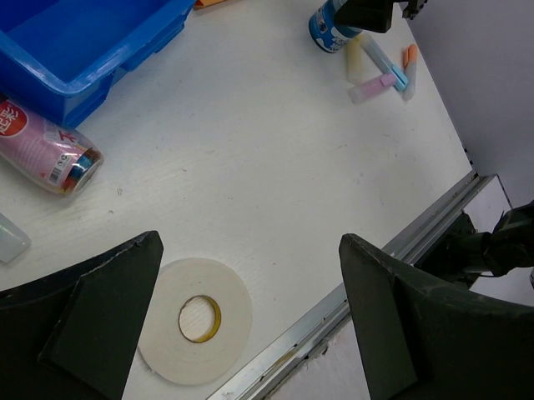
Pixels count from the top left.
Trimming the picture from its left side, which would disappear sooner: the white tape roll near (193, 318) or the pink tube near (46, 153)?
the pink tube
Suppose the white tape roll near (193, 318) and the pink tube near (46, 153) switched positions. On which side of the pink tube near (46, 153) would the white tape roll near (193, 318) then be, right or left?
left
